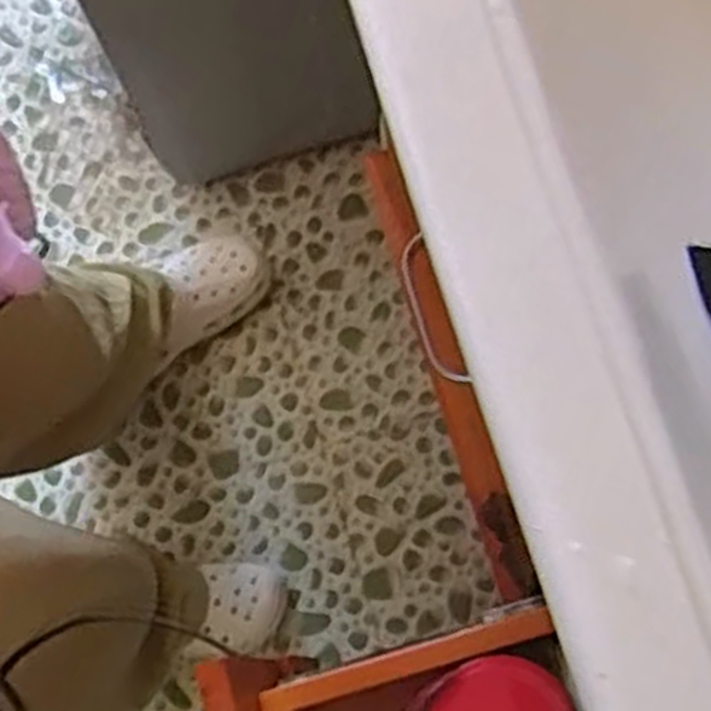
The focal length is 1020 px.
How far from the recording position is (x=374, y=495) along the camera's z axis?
1204mm

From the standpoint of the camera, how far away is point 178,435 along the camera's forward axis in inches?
49.42

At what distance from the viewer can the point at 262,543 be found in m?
1.197

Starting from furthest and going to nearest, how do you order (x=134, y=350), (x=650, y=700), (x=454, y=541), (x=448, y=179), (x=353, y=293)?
(x=353, y=293) > (x=454, y=541) > (x=134, y=350) > (x=448, y=179) > (x=650, y=700)

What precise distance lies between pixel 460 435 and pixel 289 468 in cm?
41.9

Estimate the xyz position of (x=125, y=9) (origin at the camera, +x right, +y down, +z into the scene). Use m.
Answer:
(-0.265, -0.396, 1.249)

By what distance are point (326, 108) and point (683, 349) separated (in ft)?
3.040

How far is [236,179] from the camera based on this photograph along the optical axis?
134.1 centimetres

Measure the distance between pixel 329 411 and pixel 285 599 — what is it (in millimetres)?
231

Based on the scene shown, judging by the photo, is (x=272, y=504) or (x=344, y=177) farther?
(x=344, y=177)

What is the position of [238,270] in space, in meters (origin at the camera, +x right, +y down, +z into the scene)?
(-0.140, -0.098, 1.246)

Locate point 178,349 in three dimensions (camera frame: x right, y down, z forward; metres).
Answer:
(-0.211, -0.005, 1.235)

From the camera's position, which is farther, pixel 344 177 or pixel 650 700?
pixel 344 177

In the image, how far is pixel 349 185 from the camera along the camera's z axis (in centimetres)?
133.4

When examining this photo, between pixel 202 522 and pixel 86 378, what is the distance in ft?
1.029

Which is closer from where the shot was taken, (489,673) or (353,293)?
(489,673)

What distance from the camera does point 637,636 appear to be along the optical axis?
11.85 inches

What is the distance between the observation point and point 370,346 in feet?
4.149

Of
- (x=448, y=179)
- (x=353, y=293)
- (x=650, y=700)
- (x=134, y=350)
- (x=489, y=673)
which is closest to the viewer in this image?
(x=650, y=700)

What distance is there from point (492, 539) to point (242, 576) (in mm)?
419

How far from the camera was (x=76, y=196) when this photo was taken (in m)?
1.352

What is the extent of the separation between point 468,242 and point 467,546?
2.855 feet

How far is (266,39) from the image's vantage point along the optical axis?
1.232 m
